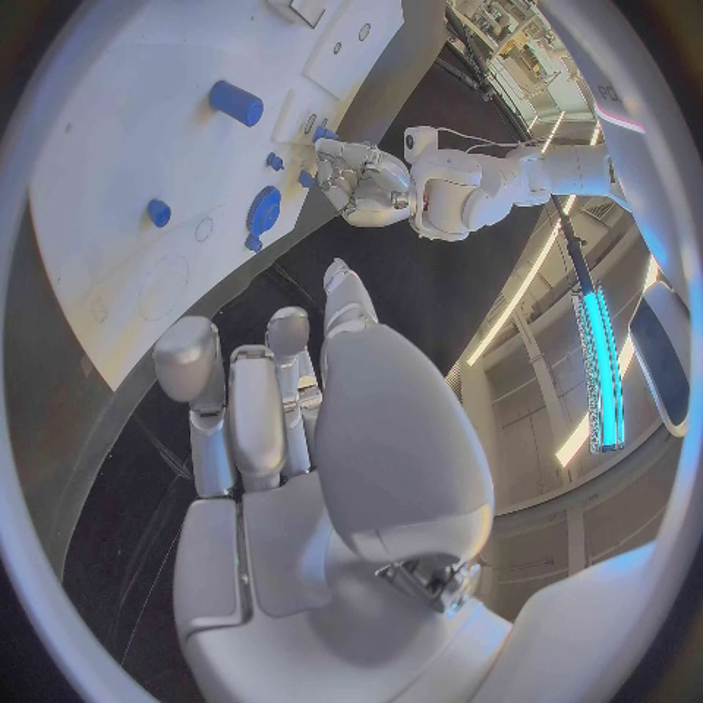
The gear at (264, 214) is at a depth of 22.6 centimetres.
From the lens, the point at (418, 299) is about 110.2 centimetres away.
The straight-line distance between the point at (180, 478) and the gear at (264, 214) is 70.2 centimetres.
Comparing how far the point at (382, 249) and the point at (208, 202) are from the camera, the nearer is the point at (208, 202).
When the point at (180, 478) and the point at (463, 280) are compared by distance to the camera, the closer is the point at (180, 478).
The point at (423, 283) has a depth from the camera of 106.3 centimetres.
